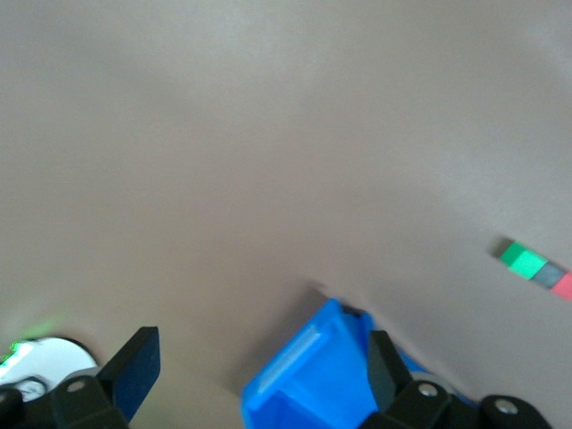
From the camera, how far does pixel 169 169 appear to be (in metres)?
0.539

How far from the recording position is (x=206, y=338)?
1.992ft

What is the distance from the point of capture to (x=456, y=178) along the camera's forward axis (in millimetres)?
492

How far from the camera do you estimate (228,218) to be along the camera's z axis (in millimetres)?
547

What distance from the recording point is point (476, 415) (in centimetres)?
9.9

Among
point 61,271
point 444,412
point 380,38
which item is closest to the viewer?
point 444,412

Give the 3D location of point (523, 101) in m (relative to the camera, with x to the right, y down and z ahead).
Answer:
(0.311, -0.147, 0.460)

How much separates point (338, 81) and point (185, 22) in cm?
22.4

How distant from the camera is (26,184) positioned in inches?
22.73

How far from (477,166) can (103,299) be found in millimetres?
633

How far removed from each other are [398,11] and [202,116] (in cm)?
29.6

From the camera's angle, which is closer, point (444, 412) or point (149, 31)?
point (444, 412)

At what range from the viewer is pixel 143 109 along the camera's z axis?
1.709 ft

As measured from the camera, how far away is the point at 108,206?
0.567 meters

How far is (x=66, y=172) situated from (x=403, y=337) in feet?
1.959

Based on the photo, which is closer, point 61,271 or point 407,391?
point 407,391

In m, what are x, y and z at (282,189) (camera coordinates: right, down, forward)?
(-0.005, -0.036, 0.525)

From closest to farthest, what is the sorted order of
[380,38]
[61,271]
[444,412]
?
[444,412], [380,38], [61,271]

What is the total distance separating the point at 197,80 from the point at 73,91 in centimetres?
19.3

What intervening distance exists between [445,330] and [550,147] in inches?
11.86

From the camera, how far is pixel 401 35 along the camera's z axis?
17.98 inches

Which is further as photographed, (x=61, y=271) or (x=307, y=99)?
(x=61, y=271)

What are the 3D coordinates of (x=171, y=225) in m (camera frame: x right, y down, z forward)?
(-0.181, 0.017, 0.562)
